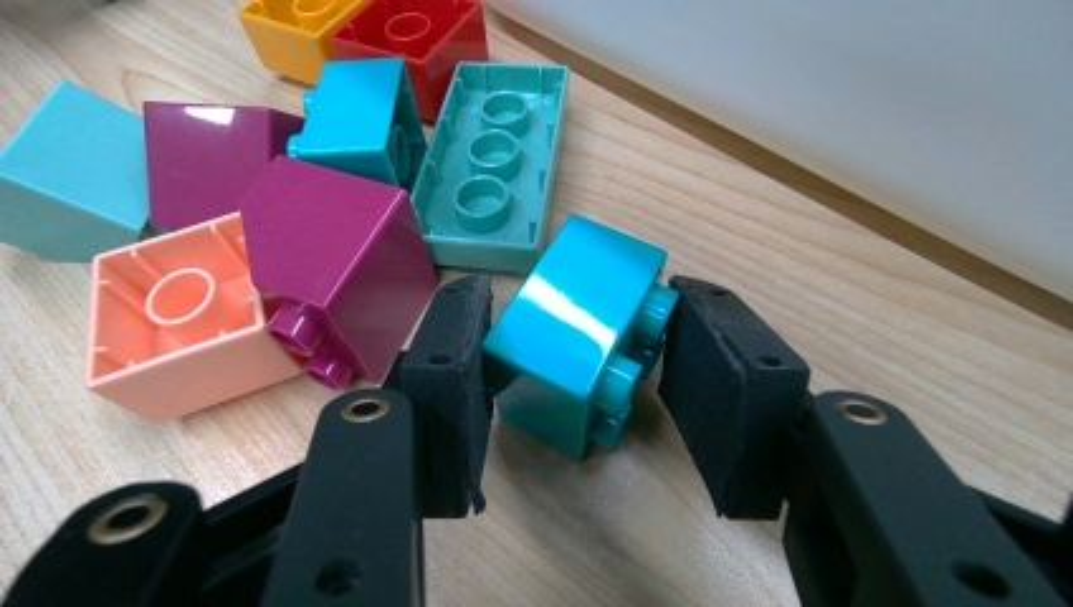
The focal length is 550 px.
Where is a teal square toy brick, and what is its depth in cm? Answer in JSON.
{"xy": [72, 158], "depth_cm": 12.6}
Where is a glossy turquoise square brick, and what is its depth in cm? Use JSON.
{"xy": [575, 335], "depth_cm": 8.0}
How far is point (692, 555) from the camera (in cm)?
9.7
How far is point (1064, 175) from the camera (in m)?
0.094
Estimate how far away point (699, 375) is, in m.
0.082
